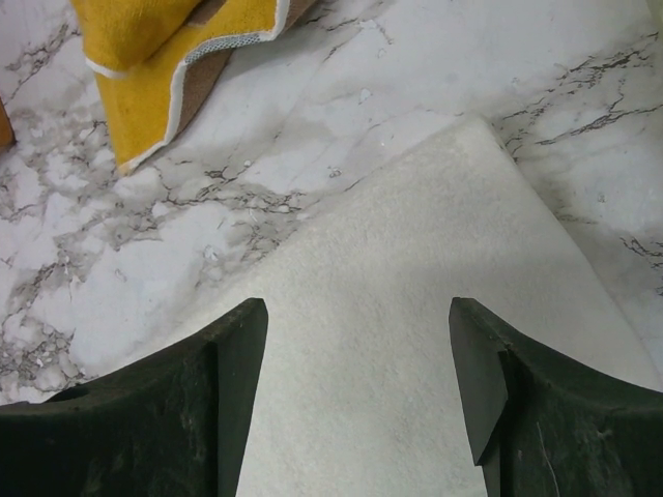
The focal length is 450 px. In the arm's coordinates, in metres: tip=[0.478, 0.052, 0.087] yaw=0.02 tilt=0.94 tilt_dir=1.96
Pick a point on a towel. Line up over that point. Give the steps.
Towel: at (157, 41)
Going straight down, the gripper lands at: (423, 288)
Error right in the picture: about -0.155 m
Error up in the picture: about 0.136 m
Picture right, in the arm's axes = (cos(yaw), sin(yaw)) = (cos(0.02), sin(0.02)) = (1.000, 0.020)
Picture up, in the arm's axes = (-sin(yaw), cos(yaw)) = (-0.020, 1.000)
Move = error right * picture right + error up * picture up = -0.155 * (1.000, 0.020) + 0.136 * (-0.020, 1.000) = (-0.158, 0.133) m
Goal = tip + move = (0.478, 0.052) + (-0.158, 0.133) = (0.320, 0.185) m
Length of the move = sqrt((-0.158)^2 + 0.133^2) = 0.207 m
Already lined up (within 0.02 m)? 0.207 >= 0.02, so no
